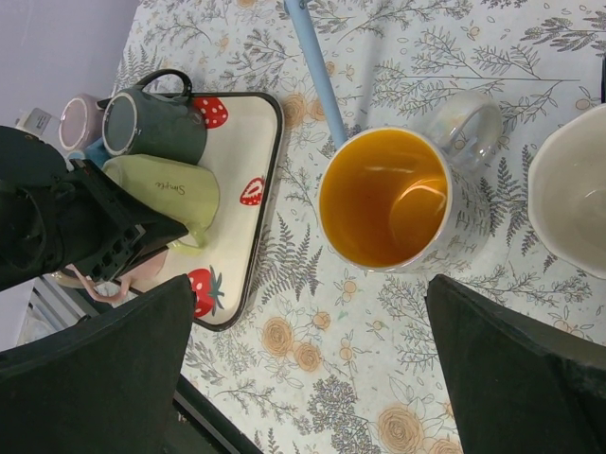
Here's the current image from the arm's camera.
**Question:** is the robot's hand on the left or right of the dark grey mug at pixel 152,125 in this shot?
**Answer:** right

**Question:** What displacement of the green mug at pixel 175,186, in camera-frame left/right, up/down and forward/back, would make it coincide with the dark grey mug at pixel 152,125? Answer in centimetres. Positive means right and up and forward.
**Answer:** -2.8, 6.8, 0.7

